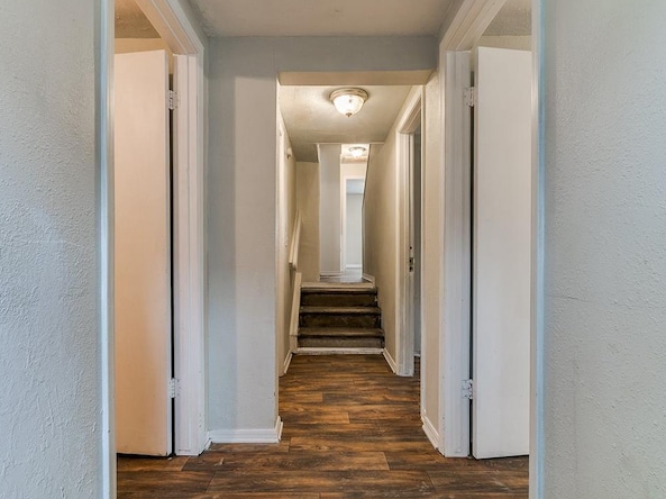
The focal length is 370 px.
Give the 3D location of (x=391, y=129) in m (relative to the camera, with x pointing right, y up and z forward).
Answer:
(0.54, 1.10, 3.44)

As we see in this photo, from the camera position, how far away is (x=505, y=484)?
64.3 inches

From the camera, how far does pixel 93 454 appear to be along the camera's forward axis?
974mm

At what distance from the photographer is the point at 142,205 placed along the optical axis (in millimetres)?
1783

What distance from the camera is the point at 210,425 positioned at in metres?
1.98

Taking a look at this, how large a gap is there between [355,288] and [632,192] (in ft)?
12.8

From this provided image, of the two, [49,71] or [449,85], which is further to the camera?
[449,85]

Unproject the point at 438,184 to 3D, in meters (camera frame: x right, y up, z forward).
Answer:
(0.55, 0.34, 1.96)

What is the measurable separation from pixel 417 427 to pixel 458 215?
49.3 inches

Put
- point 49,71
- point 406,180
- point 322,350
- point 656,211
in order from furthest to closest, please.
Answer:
point 322,350 > point 406,180 > point 49,71 > point 656,211

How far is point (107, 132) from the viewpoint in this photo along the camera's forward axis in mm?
1035

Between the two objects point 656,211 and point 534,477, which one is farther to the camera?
point 534,477

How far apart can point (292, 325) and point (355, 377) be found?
1.03 m

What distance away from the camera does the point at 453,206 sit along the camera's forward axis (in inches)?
72.5

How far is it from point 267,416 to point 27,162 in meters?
1.66

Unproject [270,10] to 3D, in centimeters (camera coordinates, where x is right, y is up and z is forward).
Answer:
(-30, 113, 177)

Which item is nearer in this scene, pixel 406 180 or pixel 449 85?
pixel 449 85

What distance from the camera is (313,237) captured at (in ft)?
17.5

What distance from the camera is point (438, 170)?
196 centimetres

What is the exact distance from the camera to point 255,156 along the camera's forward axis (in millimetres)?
2005

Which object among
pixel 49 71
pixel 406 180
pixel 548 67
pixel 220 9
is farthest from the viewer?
pixel 406 180

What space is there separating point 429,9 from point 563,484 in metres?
1.92

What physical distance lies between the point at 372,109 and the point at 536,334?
2.43m
